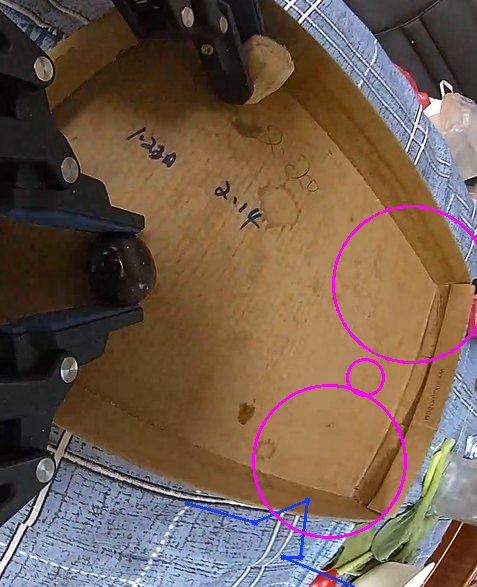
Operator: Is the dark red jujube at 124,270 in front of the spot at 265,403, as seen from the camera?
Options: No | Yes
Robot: Yes
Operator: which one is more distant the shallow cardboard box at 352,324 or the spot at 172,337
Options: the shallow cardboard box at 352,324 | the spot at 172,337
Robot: the shallow cardboard box at 352,324
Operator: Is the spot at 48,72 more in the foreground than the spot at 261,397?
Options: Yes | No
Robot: Yes
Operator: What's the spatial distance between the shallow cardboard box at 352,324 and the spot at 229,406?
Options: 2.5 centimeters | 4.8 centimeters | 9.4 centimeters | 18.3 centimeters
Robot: 9.4 centimeters
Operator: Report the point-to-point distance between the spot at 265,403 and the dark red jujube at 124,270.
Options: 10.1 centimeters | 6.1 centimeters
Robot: 10.1 centimeters
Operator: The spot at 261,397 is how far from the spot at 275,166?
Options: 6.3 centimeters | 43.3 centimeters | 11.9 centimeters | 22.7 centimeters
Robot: 11.9 centimeters
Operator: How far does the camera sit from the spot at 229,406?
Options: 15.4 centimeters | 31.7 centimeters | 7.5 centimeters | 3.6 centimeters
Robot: 15.4 centimeters
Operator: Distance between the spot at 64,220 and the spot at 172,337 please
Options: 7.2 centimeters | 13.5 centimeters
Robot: 7.2 centimeters
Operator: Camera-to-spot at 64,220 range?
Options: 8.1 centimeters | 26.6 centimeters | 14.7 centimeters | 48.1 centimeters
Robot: 8.1 centimeters
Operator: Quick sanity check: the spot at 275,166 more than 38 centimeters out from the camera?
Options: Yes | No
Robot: No
